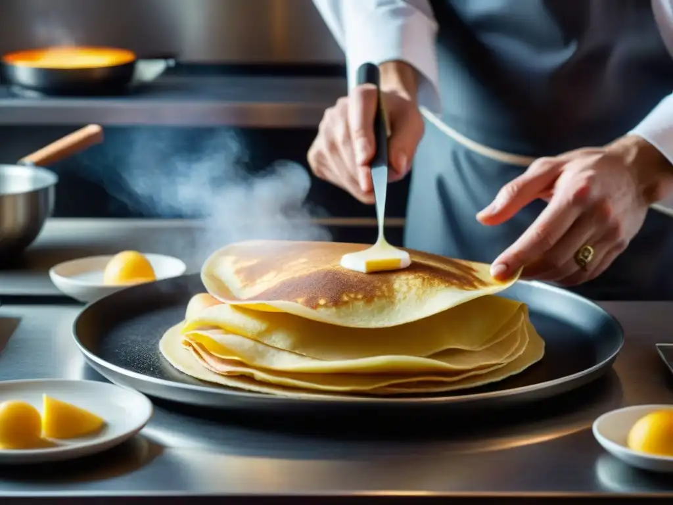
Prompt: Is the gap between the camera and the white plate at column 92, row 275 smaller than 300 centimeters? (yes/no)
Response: yes

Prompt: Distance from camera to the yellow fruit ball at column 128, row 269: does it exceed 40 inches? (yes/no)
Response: yes

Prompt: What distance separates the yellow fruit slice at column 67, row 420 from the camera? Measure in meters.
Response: I'd estimate 1.012 meters.

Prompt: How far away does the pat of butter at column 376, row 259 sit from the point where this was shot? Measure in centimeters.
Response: The depth is 120.6 centimeters.

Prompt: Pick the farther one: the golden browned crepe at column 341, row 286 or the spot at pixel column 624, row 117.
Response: The spot at pixel column 624, row 117 is more distant.

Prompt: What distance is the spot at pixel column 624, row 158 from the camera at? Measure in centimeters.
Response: It's about 137.0 centimeters away.

